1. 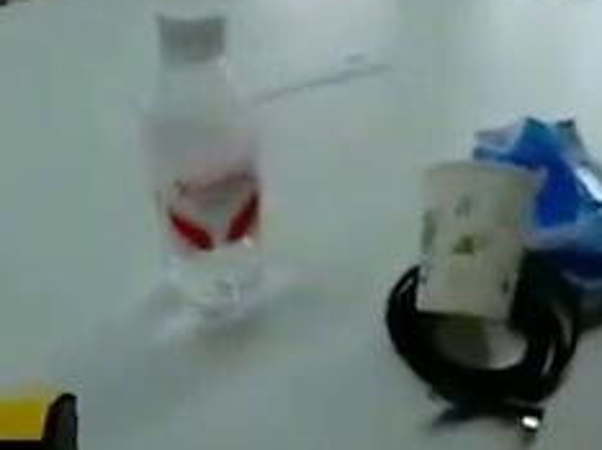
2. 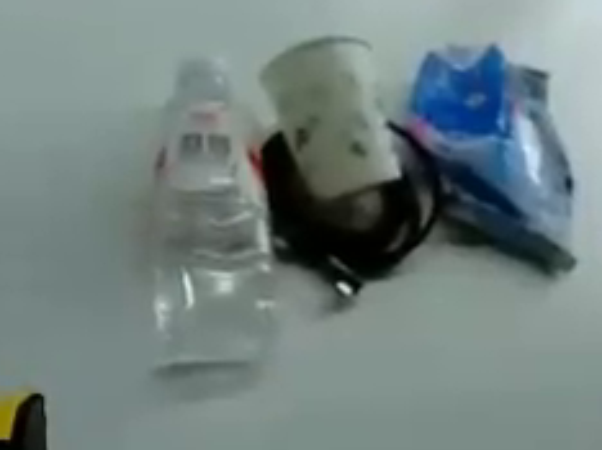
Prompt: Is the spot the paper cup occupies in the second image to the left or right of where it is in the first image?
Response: left

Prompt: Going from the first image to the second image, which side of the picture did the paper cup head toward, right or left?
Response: left

